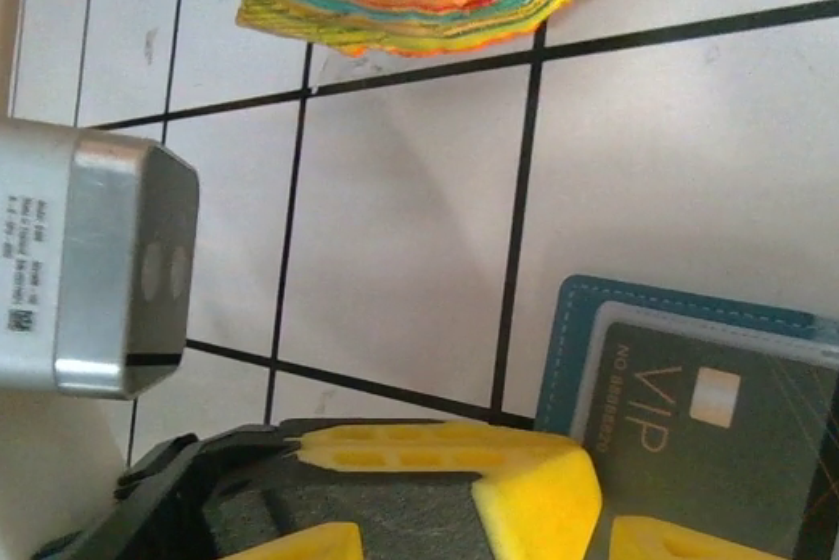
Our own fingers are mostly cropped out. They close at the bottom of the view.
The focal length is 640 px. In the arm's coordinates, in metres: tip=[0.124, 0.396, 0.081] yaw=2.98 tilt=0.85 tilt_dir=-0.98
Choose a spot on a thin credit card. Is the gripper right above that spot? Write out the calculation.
Thin credit card: pixel (720, 440)
Going straight down, the gripper lands at: (643, 502)
Error right in the image ≈ 0.017 m
Error up in the image ≈ 0.013 m
Image right, in the arm's axes = (cos(yaw), sin(yaw)) = (cos(2.98), sin(2.98)) = (-0.987, 0.161)
Image up, in the arm's axes = (-sin(yaw), cos(yaw)) = (-0.161, -0.987)
Move = error right × image right + error up × image up = 0.017 × (-0.987, 0.161) + 0.013 × (-0.161, -0.987) = (-0.019, -0.010) m
New position = tip + move = (0.124, 0.396) + (-0.019, -0.010) = (0.105, 0.386) m
Length of the move = √((-0.019)² + (-0.010)²) = 0.021 m
Lined up (within 0.02 m)? 0.021 ≥ 0.02, so no
